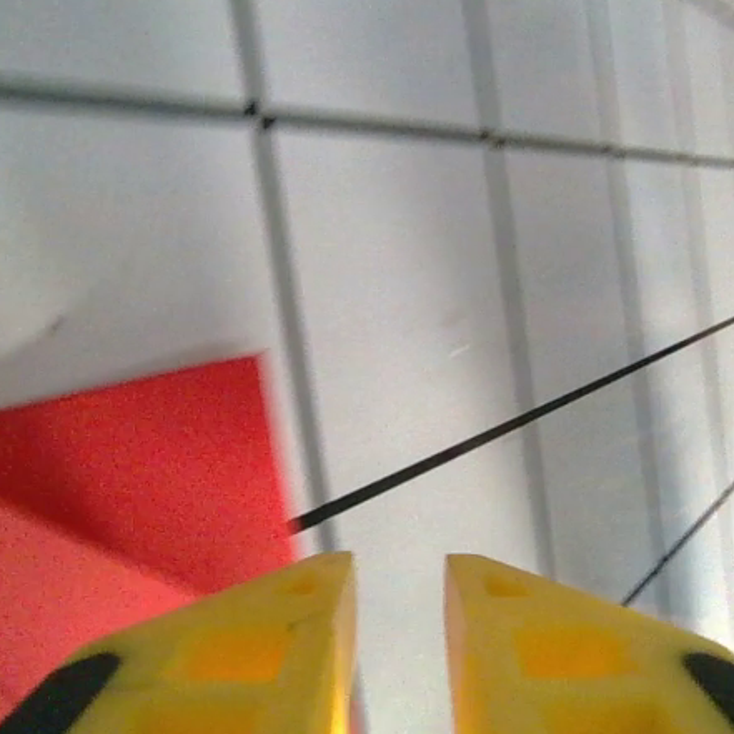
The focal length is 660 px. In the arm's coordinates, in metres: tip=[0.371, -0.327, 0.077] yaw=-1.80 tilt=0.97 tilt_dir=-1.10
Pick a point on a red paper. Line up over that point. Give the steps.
Red paper: pixel (94, 475)
Spot straight below the gripper: (166, 529)
Gap right in the picture ≈ -0.016 m
Gap up in the picture ≈ 0.013 m
Picture right, in the arm's axes = (cos(yaw), sin(yaw)) = (cos(-1.80), sin(-1.80)) = (-0.227, -0.974)
Picture up, in the arm's axes = (-sin(yaw), cos(yaw)) = (0.974, -0.227)
Move = gap right · picture right + gap up · picture up = -0.016 · (-0.227, -0.974) + 0.013 · (0.974, -0.227) = (0.016, 0.013) m
Target = tip + move = (0.371, -0.327) + (0.016, 0.013) = (0.387, -0.314) m
Length of the move = √(0.016² + 0.013²) = 0.021 m
Lined up already (within 0.02 m)? 0.021 ≥ 0.02, so no
